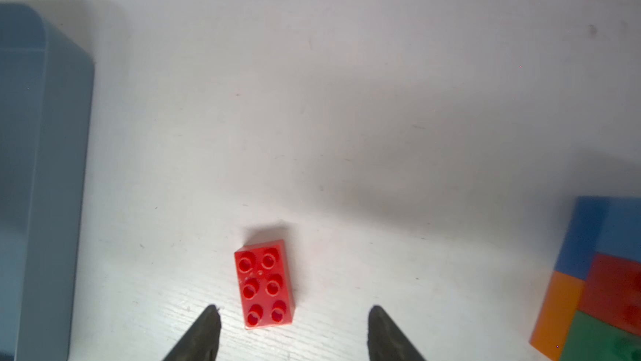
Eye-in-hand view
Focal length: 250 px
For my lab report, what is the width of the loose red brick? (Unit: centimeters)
3.4
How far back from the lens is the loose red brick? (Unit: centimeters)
16.3
